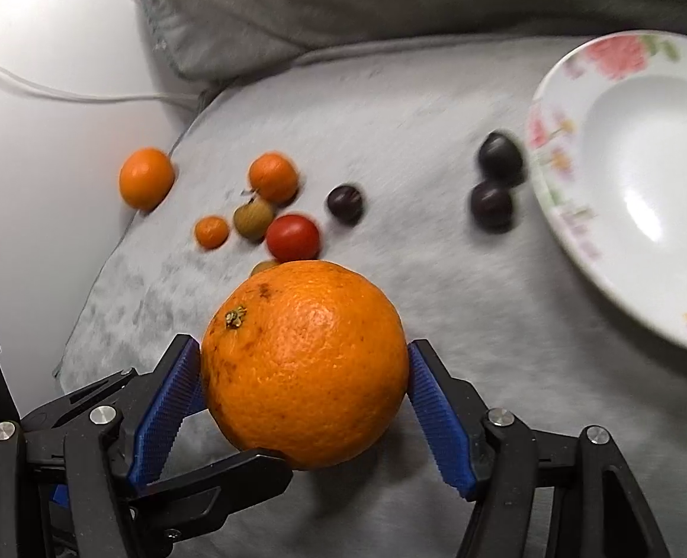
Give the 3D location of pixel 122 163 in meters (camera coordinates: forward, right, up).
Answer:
(0.381, -0.276, 0.143)

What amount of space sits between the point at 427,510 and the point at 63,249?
17.51 inches

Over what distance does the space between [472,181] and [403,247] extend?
2.05 inches

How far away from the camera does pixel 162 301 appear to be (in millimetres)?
271

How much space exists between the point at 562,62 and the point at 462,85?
0.08 meters

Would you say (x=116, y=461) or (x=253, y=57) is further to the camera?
(x=253, y=57)

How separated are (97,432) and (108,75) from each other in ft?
1.50

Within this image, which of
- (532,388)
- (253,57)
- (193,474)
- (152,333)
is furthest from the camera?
(253,57)

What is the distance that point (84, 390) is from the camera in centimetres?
14.6

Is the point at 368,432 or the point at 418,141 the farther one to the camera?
the point at 418,141

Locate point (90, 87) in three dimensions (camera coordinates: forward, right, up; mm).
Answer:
(317, -301, 230)

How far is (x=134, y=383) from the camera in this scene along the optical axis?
8.4 cm

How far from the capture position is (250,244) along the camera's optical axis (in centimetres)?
25.5

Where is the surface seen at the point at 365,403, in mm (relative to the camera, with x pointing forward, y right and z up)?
(96, 7, -34)

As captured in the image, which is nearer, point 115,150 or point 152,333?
point 152,333

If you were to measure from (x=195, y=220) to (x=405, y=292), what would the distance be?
0.698 ft

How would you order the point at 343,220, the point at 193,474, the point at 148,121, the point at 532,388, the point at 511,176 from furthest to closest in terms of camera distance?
the point at 148,121
the point at 343,220
the point at 511,176
the point at 532,388
the point at 193,474

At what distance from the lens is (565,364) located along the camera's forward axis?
0.402 feet

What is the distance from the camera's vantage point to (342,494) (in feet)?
0.46

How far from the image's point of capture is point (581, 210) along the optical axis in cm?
12.4

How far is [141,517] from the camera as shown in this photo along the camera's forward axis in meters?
0.07

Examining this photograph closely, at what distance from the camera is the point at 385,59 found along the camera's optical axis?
0.894 feet

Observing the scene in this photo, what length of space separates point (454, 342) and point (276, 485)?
9.5 cm
